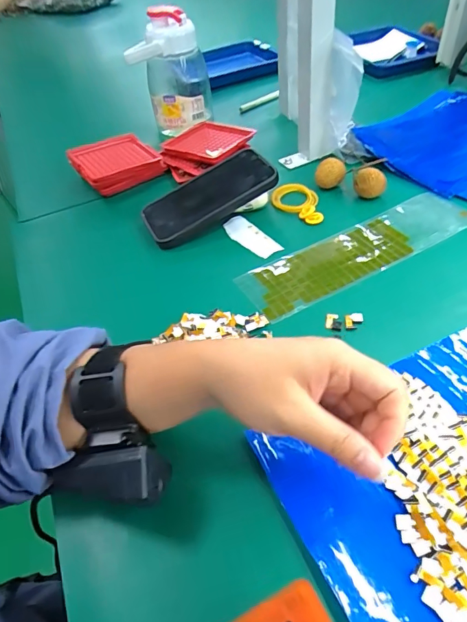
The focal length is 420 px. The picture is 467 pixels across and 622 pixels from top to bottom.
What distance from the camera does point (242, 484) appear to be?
0.29m

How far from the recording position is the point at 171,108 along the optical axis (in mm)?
626

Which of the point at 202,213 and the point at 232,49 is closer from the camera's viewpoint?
the point at 202,213

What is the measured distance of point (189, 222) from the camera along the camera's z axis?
1.554 feet

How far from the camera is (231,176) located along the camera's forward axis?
504 millimetres

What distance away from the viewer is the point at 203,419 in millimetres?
307

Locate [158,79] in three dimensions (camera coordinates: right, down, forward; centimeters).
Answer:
(-11.9, -36.8, 67.4)

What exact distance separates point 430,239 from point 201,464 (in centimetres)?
33.4

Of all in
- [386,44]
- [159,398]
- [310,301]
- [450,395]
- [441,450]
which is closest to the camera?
[159,398]

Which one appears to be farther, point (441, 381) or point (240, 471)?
point (441, 381)

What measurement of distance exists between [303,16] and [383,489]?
48.8 centimetres

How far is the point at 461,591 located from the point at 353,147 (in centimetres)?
49.2

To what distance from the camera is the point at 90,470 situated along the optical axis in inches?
10.28

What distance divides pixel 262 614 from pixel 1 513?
37.2 cm

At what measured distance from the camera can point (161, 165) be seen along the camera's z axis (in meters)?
0.57

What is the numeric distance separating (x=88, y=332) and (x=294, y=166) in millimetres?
399

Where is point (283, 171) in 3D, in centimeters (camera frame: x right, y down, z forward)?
(7.0, -19.3, 58.8)

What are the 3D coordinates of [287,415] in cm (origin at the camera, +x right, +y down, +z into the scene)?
(2.8, 5.4, 22.0)

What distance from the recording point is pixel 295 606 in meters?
0.18

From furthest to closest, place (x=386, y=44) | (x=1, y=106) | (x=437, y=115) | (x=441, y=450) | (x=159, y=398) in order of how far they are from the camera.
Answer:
(x=1, y=106) → (x=386, y=44) → (x=437, y=115) → (x=441, y=450) → (x=159, y=398)

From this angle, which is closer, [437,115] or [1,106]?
[437,115]

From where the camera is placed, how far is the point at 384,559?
0.821 feet

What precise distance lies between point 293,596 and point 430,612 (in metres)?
0.10
